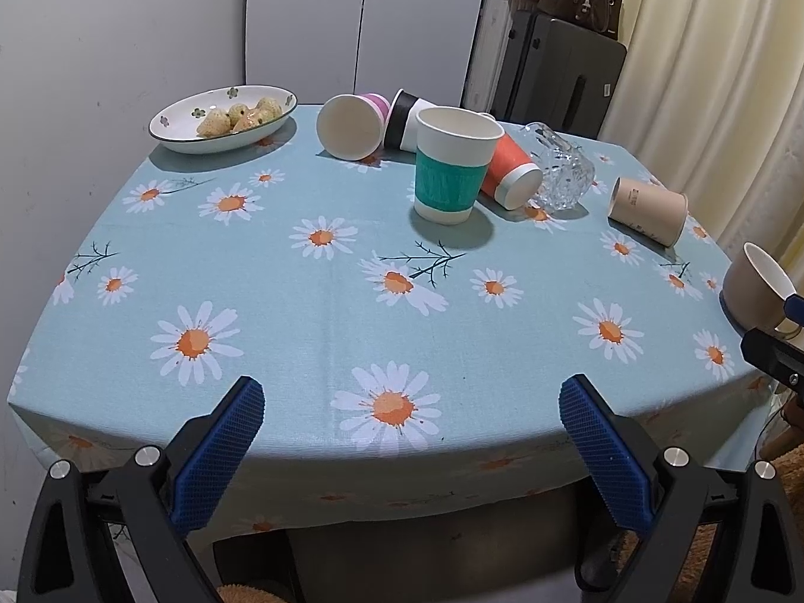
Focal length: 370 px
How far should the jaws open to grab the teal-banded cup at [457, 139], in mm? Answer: 59 mm
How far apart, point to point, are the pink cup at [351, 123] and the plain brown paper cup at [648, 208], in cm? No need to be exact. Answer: Best guess: 35 cm.
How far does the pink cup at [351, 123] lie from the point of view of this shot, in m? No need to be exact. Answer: It's roughly 0.37 m from the lens.
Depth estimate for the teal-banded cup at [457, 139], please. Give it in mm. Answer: The depth is 266 mm.
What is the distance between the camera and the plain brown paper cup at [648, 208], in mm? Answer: I'd estimate 353 mm.
